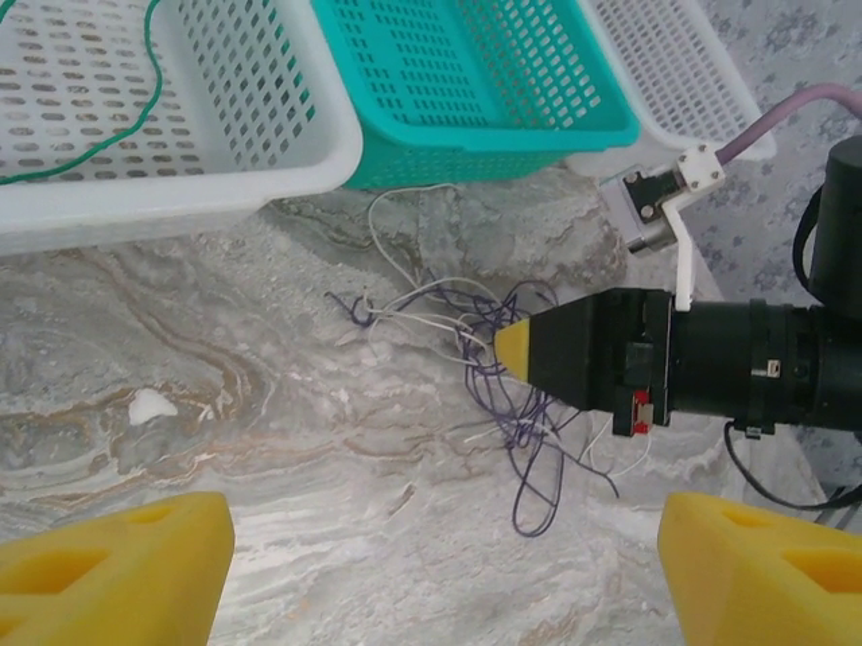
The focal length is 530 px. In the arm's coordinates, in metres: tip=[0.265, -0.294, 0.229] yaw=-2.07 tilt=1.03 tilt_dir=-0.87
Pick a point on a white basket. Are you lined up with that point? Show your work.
White basket: pixel (252, 124)
Spot straight below the gripper: (221, 569)
Offset right in the picture ≈ -0.035 m, ignoring height (the point only appears right of the landing spot because of the viewpoint)
Offset up in the picture ≈ 0.230 m
Picture right, in the arm's axes = (cos(yaw), sin(yaw)) = (cos(-2.07), sin(-2.07)) = (-0.479, -0.878)
Picture up, in the arm's axes = (-sin(yaw), cos(yaw)) = (0.878, -0.479)
Move = offset right × picture right + offset up × picture up = -0.035 × (-0.479, -0.878) + 0.230 × (0.878, -0.479) = (0.219, -0.079) m
Target = tip + move = (0.265, -0.294) + (0.219, -0.079) = (0.484, -0.373) m
Distance to move = √(0.219² + (-0.079)²) = 0.233 m
Lined up (within 0.02 m)? 0.233 ≥ 0.02, so no
